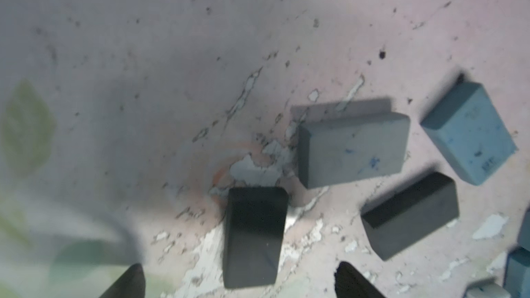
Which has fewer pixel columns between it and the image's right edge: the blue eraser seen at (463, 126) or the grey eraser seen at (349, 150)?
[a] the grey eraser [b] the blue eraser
[b] the blue eraser
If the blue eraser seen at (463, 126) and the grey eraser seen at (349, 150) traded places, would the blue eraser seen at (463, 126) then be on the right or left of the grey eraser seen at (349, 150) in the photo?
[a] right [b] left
[b] left
